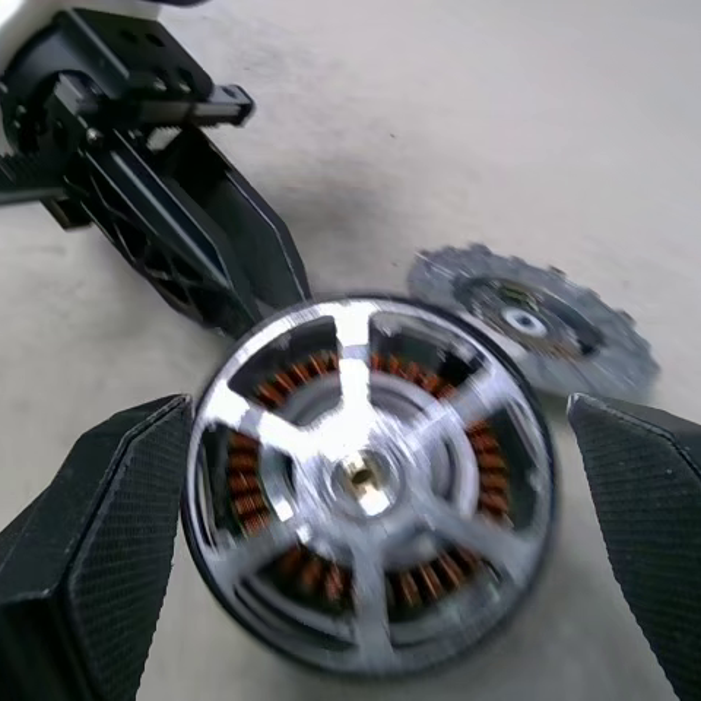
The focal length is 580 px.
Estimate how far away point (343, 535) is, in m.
0.114
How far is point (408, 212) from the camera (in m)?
0.259
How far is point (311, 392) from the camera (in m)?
0.135
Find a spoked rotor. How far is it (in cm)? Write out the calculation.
Position in the image: (370, 495)
Edges: (353, 674), (388, 297)
Size in the image = sqrt((388 - 353)^2 + (674 - 297)^2) = 379 px
Actual size: about 8.0 cm
Distance from the camera = focal length * actual size / size in the image = 580 * 8.0 / 379 = 12.2 cm
